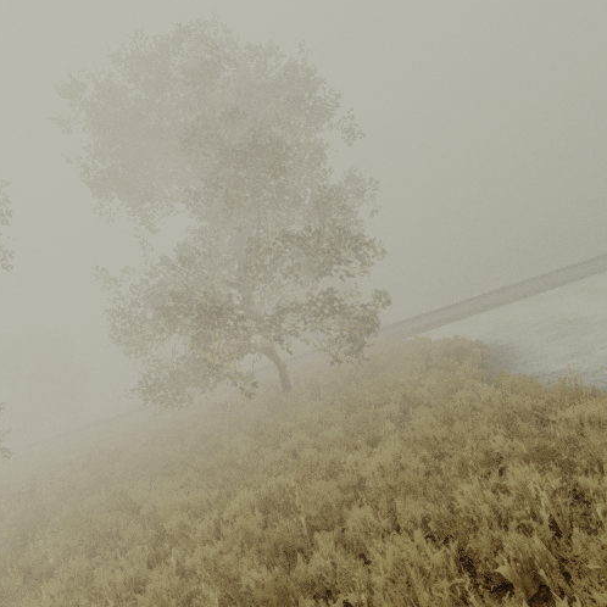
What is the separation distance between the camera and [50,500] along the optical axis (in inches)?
442

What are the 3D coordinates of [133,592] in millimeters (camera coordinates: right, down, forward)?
(-2198, 3684, 5184)

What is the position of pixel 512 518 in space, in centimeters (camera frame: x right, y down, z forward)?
(220, 226, 445)

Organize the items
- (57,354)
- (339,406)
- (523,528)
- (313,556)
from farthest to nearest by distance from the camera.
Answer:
1. (57,354)
2. (339,406)
3. (313,556)
4. (523,528)

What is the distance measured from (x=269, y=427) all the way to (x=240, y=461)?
83.1 inches

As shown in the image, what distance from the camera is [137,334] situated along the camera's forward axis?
15.4 meters

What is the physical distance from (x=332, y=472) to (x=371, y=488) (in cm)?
192

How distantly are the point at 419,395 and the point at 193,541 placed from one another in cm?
608

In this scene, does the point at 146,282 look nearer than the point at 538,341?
No

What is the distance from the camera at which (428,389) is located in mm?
10775

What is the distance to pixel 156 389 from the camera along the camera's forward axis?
1707 centimetres

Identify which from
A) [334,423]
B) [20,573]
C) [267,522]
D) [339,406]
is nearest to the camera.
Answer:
[267,522]

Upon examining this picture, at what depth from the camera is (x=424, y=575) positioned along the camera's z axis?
12.2 ft

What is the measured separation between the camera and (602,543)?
3564 millimetres

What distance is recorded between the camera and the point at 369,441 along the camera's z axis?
8335 millimetres

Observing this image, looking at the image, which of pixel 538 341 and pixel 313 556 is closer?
pixel 313 556

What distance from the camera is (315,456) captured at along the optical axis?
25.7ft

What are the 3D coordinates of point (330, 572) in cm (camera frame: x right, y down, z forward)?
(28, 291, 451)

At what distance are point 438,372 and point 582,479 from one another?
7332 mm

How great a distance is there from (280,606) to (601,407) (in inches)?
198

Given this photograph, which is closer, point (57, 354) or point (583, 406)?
point (583, 406)
